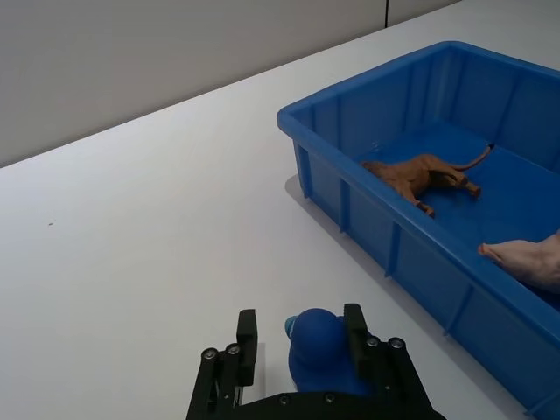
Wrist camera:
(1) camera to pixel (326, 238) distance pls
a: 93mm
b: 239mm
c: 58mm
d: 149mm
Solution: b
(2) Which is closest to the camera between the small blue toy seen at (319, 351) and pixel (196, 27)?
a: the small blue toy seen at (319, 351)
b: pixel (196, 27)
Solution: a
(3) Quick check: how far is pixel (339, 406) from the small blue toy seen at (319, 351)?
a: 28mm
b: 17mm
Solution: a
(4) So how far away from us is pixel (123, 200) in this picture?
a: 1279mm
b: 613mm
c: 294mm
Solution: c
(5) What is the distance between the camera and pixel (443, 108)?
a: 306mm
b: 140mm
c: 64mm
Solution: a
(6) Is it pixel (339, 406) or pixel (187, 377) that's farther from the camera?
a: pixel (339, 406)
b: pixel (187, 377)
Solution: b
(7) What's the distance to pixel (444, 301) from the camera position?
a: 169mm
b: 48mm
c: 90mm
Solution: a
(8) Please estimate how far pixel (443, 108) lies from pixel (187, 377).
a: 291mm
b: 532mm
Solution: a
